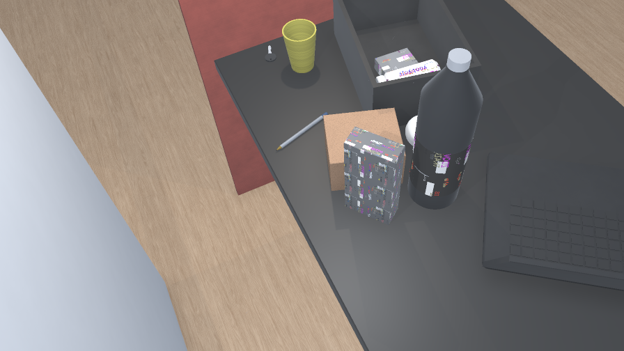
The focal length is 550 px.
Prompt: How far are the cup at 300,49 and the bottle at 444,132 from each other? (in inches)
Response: 16.8in

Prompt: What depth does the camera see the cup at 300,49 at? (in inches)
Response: 43.6in

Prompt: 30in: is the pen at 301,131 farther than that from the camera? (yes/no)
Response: Yes

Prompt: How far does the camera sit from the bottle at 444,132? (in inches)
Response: 31.2in

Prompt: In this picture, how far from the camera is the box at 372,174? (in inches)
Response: 33.5in

